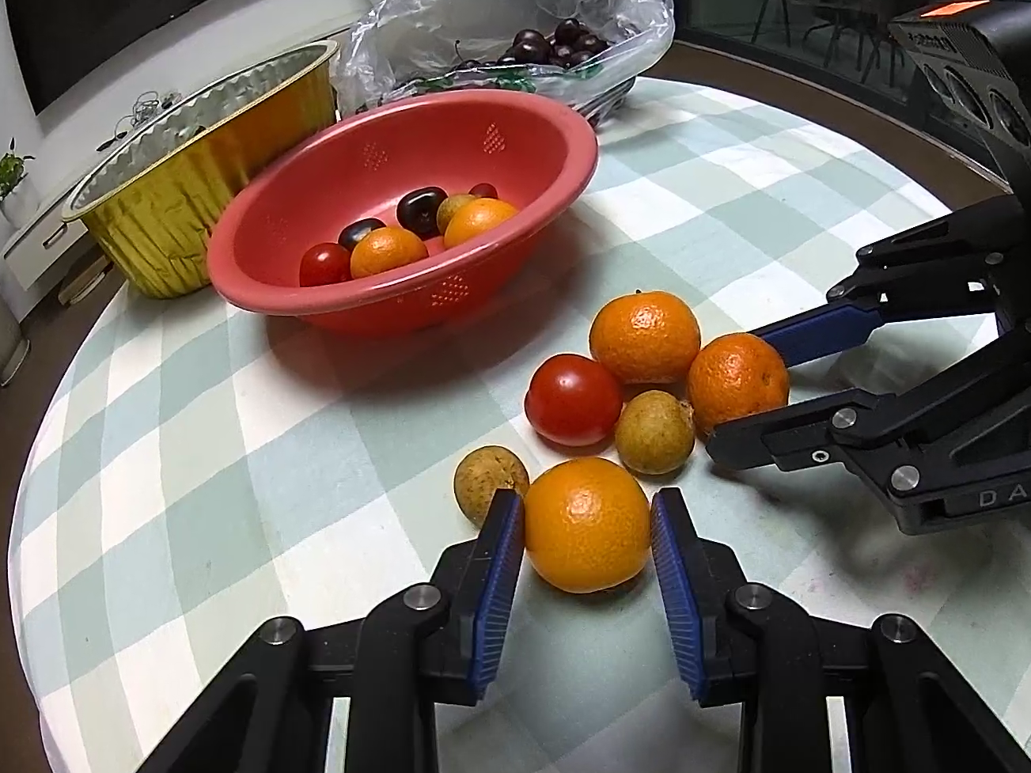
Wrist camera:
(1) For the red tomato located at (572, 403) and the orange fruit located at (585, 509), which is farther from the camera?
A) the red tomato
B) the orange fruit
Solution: A
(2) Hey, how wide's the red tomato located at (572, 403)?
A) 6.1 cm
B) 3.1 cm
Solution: B
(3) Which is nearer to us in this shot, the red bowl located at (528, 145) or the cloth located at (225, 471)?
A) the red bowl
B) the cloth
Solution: B
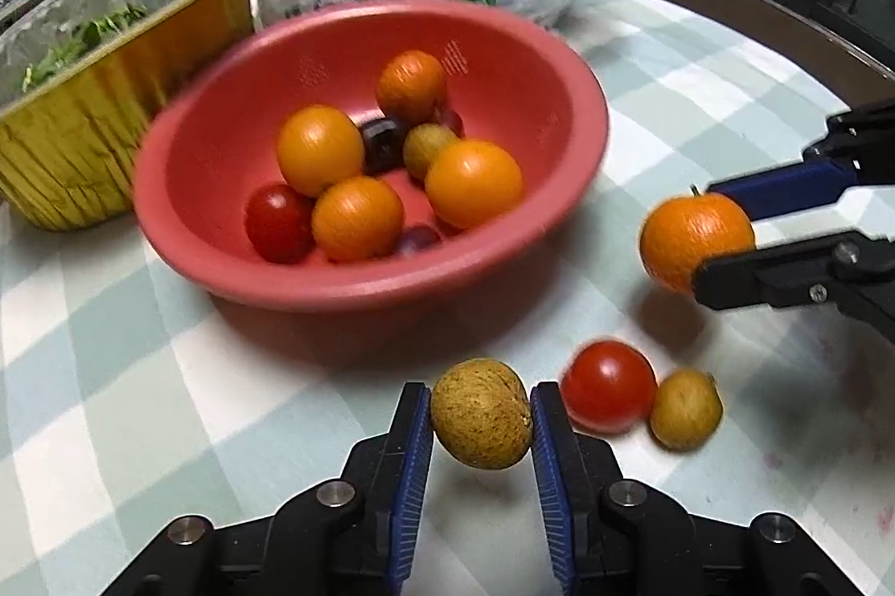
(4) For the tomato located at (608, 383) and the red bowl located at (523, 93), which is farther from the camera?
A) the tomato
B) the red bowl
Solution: B
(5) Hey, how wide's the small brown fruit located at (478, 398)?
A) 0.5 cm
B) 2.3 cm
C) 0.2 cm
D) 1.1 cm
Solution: B
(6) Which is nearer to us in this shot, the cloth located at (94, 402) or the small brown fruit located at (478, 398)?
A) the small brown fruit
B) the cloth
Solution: A
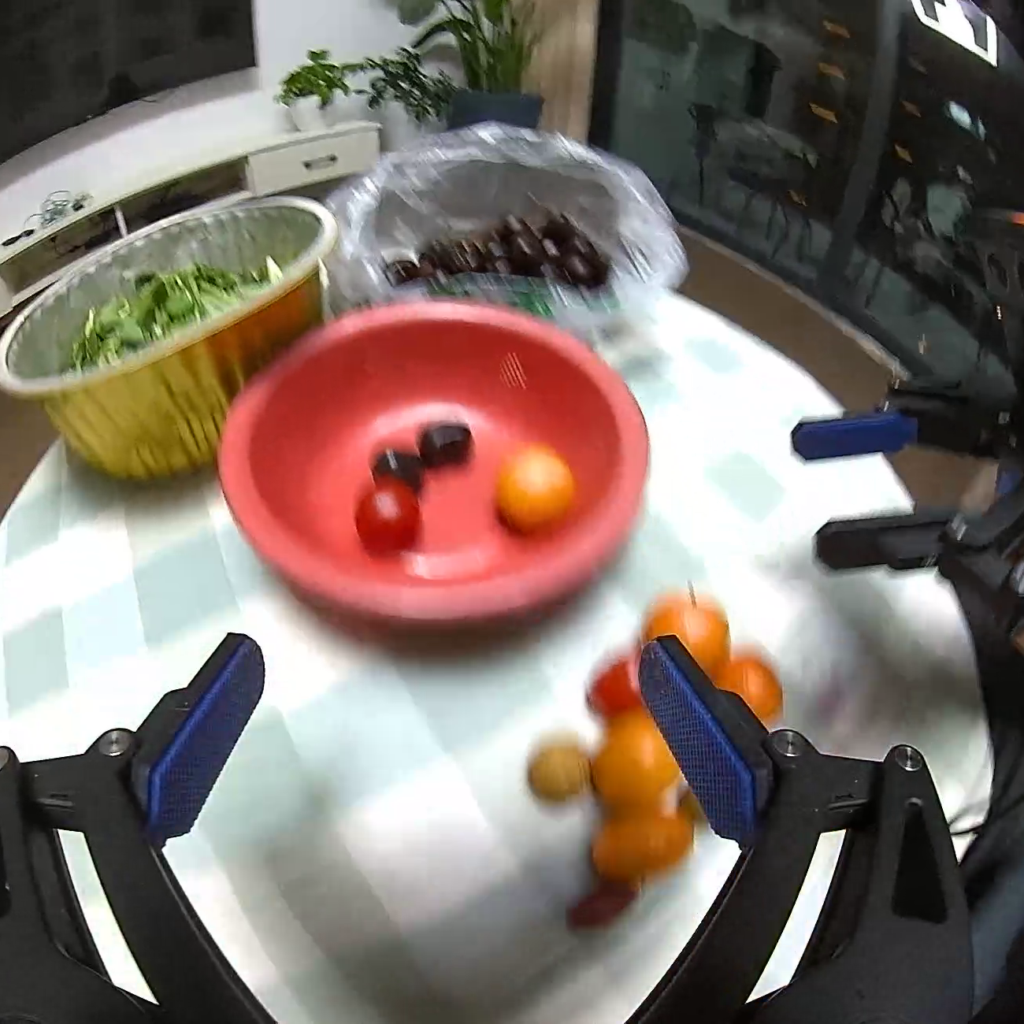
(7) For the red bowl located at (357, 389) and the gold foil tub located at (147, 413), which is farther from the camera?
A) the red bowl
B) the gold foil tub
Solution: A
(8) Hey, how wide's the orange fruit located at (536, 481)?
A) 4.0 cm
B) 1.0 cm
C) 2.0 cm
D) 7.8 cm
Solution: A
